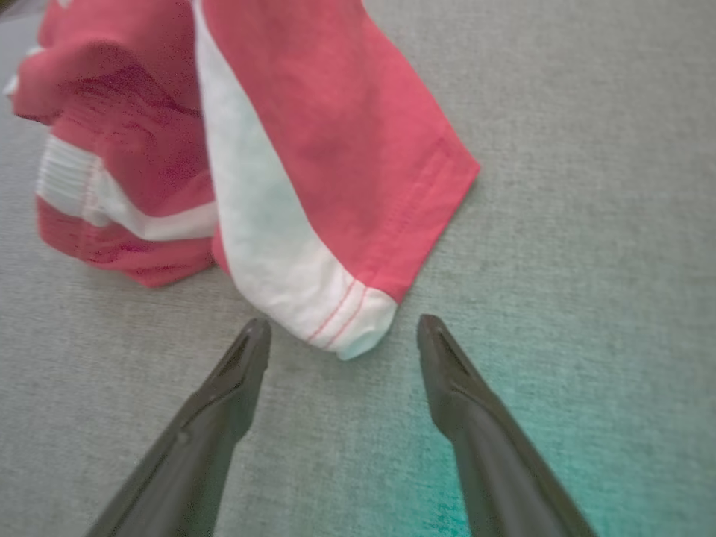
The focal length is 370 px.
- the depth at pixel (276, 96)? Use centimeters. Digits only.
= 10.5
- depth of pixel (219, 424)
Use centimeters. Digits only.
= 7.0
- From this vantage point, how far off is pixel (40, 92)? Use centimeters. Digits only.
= 10.4
